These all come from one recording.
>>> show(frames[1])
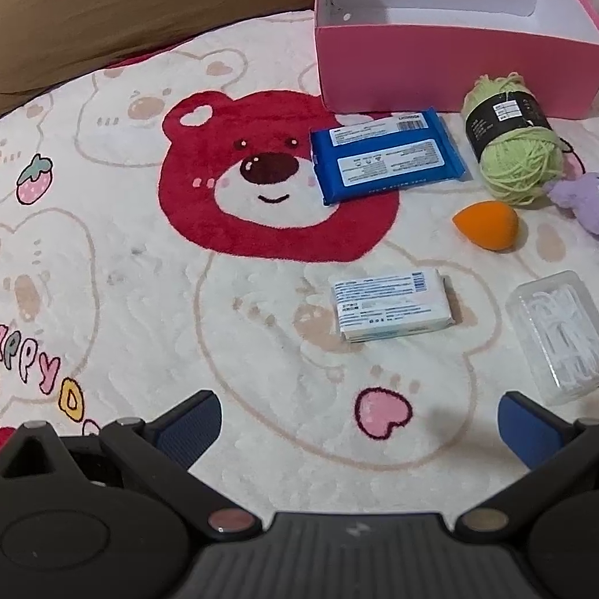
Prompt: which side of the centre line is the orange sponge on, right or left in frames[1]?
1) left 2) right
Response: 2) right

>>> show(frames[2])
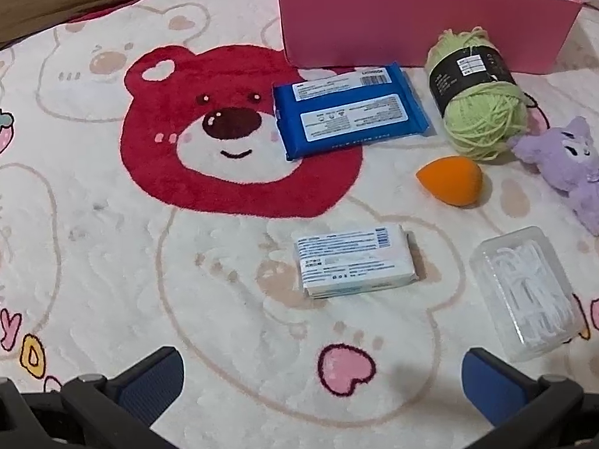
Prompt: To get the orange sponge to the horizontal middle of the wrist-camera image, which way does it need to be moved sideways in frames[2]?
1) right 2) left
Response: 2) left

